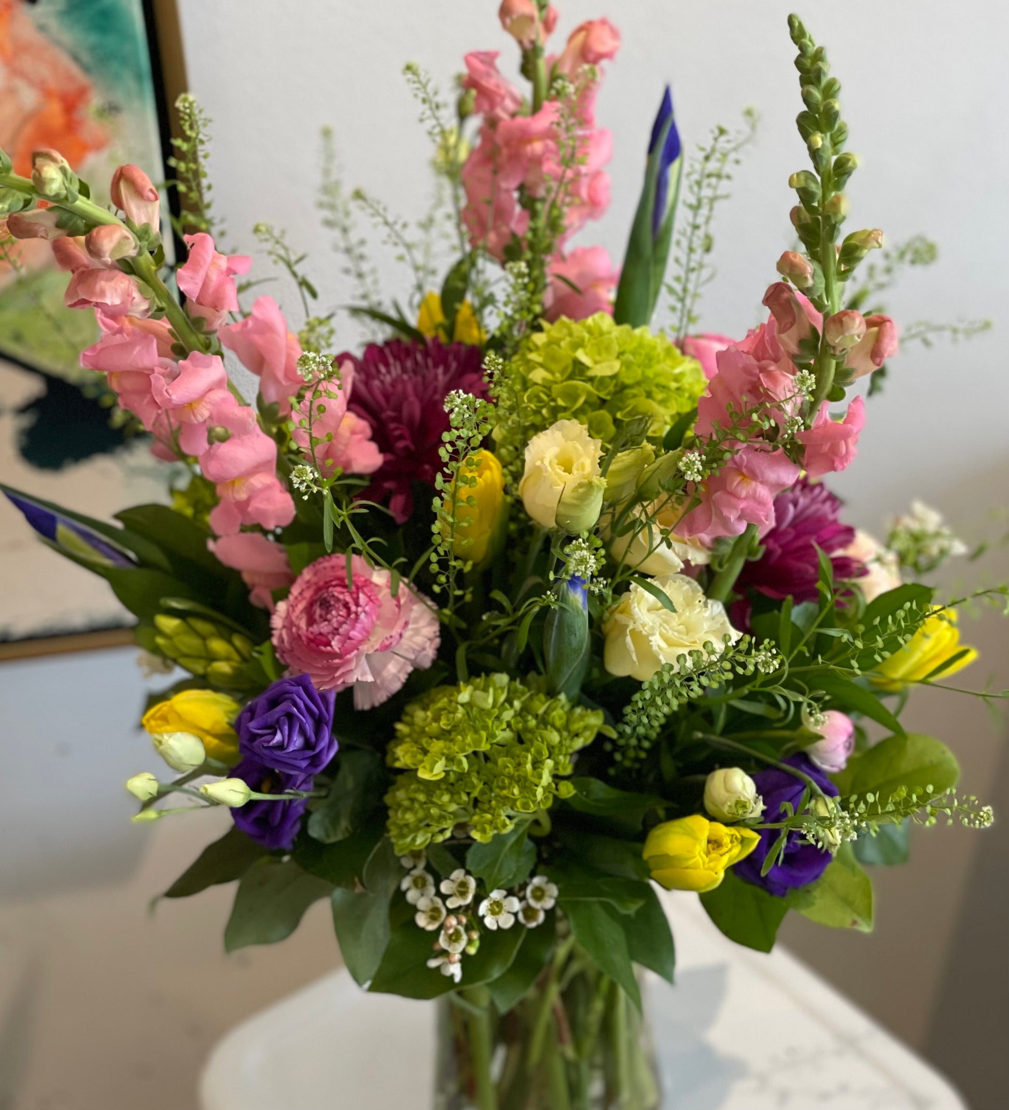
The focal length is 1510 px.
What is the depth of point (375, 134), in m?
0.994
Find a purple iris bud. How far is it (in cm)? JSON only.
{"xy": [664, 157], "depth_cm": 74.2}
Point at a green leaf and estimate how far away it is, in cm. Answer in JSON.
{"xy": [367, 914], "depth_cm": 71.5}
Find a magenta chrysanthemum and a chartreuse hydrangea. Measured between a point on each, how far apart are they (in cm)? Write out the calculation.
Magenta chrysanthemum: pixel (410, 410), depth ≈ 67.1 cm
Chartreuse hydrangea: pixel (481, 758), depth ≈ 67.3 cm
Gap across the image ≈ 15.8 cm
Depth gap = 67.3 - 67.1 = 0.2 cm
Distance = √(gap across the image² + depth gap²) = √(15.8² + 0.2²) = 15.8 cm
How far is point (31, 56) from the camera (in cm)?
88.7
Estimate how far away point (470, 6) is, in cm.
97.6
